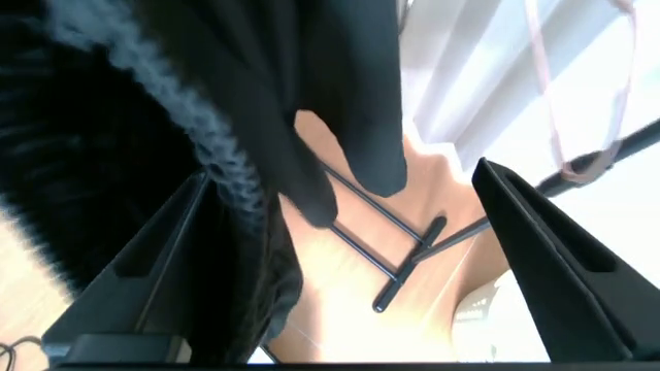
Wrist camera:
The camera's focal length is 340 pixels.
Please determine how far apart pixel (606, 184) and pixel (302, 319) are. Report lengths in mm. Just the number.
988

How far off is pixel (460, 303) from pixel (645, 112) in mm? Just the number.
717

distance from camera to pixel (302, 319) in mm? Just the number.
1099

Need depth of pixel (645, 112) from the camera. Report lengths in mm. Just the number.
685

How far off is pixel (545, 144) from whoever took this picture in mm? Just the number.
949

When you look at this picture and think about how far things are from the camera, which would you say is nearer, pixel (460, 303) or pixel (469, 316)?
pixel (469, 316)

